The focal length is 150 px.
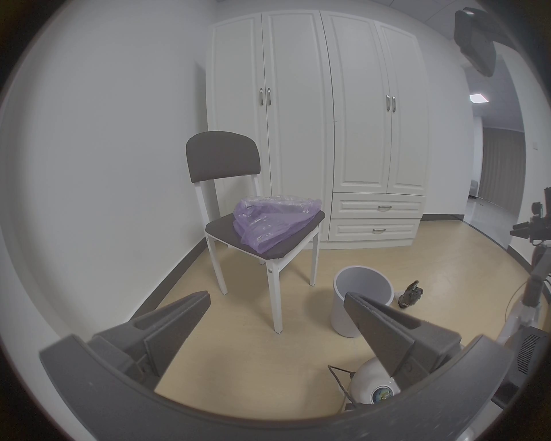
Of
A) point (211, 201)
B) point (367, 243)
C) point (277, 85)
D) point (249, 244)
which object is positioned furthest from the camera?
point (211, 201)

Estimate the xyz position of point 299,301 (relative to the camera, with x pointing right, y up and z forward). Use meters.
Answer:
(0.121, -0.406, 0.689)

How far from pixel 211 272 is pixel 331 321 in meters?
0.778

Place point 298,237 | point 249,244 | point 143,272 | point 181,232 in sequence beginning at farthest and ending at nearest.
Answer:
point 181,232, point 143,272, point 298,237, point 249,244

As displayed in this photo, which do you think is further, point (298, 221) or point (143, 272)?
point (143, 272)

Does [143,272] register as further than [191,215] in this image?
No

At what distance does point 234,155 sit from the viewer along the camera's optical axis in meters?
0.631

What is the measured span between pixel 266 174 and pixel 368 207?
0.726 meters

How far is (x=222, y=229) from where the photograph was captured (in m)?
0.511

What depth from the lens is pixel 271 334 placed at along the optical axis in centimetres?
53.8

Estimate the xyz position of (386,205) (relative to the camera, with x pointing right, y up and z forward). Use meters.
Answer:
(0.783, 0.111, 0.899)

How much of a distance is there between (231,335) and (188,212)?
33.95 inches

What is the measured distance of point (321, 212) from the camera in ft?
2.064

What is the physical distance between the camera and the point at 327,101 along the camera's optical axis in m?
0.699

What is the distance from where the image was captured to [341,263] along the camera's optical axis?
36.90 inches

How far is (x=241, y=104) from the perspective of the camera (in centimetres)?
75.3

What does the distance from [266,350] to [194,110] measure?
161.6 cm

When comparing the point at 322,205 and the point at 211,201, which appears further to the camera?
the point at 211,201

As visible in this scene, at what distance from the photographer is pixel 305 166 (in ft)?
2.866

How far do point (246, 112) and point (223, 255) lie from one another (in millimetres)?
1008

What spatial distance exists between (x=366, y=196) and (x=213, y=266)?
39.77 inches

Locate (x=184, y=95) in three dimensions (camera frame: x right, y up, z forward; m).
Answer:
(-0.670, 0.928, 0.781)

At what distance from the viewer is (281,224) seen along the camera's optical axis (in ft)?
1.288
